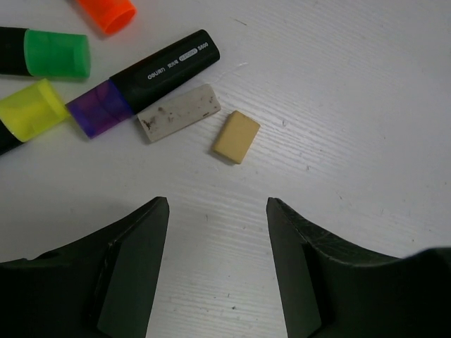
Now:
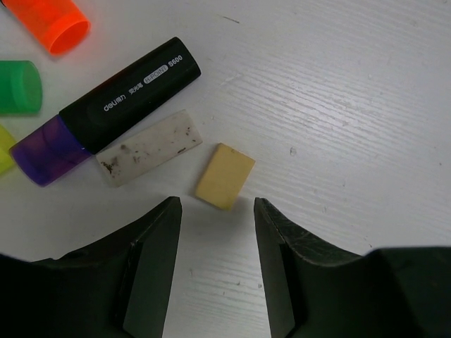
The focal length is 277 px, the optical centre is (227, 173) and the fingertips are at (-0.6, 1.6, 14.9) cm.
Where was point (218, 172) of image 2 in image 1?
[234, 132]
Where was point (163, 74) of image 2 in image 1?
[194, 55]
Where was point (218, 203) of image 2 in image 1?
[233, 157]
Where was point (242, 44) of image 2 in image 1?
[248, 41]
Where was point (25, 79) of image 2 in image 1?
[84, 49]
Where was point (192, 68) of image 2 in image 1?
[215, 53]
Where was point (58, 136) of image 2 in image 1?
[108, 96]
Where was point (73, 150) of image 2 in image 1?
[121, 108]
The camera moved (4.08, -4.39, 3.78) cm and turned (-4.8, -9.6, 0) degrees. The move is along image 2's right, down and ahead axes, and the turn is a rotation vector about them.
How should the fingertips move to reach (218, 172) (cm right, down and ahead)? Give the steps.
Match in image 1: (234, 132)
Lens distortion: small
With the camera's turn undone = (234, 132) rotated by (4.8, 9.6, 0) degrees = (282, 107)
Parallax in y = 107 - 172 = -65 px
Pixels from centre = 107 - 173 = -66 px
Depth = (focal length × move down - pixels from centre × move ahead) / parallax = (277 × (-4.39) - (-66) × 3.78) / (-65) = (-1216.03 - (-249.48)) / (-65) = -966.55 / (-65) = 14.9 cm
Right of the camera = (x - centre x) × depth / focal length = (218 - 227) × 14.9 / 277 = -0.5 cm
Down from the camera = (y - centre y) × depth / focal length = (172 - 173) × 14.9 / 277 = -0.1 cm
Offset = (right, down, depth) - fingertips = (-0.5, -0.1, 14.9) - (-0.6, 1.6, 14.9) = (0.1, -1.7, 0.0) cm
If I closed now, would that point be between the fingertips? maybe
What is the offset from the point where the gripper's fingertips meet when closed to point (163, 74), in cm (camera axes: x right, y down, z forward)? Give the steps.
Match in image 1: (194, 55)
Lens distortion: small
With the camera's turn undone = (194, 55) rotated by (4.8, 9.6, 0) degrees = (240, 27)
Parallax in x = 240 - 163 = 77 px
Pixels from centre = 240 - 227 = 13 px
Depth = (focal length × move right - pixels from centre × move ahead) / parallax = (277 × 4.08 - 13 × 3.78) / 77 = (1130.16 - 49.14) / 77 = 1081.02 / 77 = 14.0 cm
Right of the camera = (x - centre x) × depth / focal length = (163 - 227) × 14.0 / 277 = -3.2 cm
Down from the camera = (y - centre y) × depth / focal length = (74 - 173) × 14.0 / 277 = -5.0 cm
Offset = (right, down, depth) - fingertips = (-3.2, -5.0, 14.0) - (-0.6, 1.6, 14.9) = (-2.6, -6.6, -0.9) cm
If I closed now, would that point be between the fingertips? no
